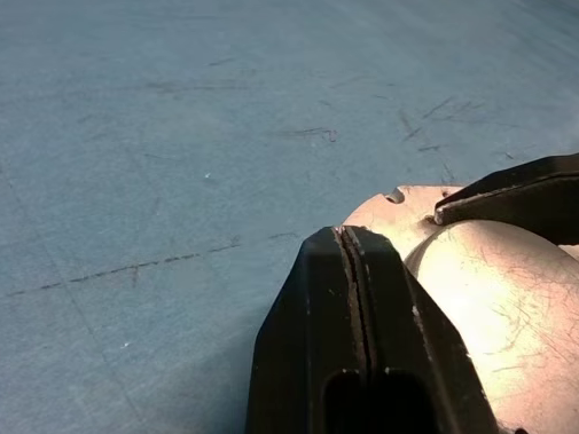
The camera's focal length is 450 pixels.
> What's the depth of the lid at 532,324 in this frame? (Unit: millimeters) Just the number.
103
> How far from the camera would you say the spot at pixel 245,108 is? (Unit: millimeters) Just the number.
215
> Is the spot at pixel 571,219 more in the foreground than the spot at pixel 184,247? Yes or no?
Yes.
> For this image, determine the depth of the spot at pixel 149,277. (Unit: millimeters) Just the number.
142
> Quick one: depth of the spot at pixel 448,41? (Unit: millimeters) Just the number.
347
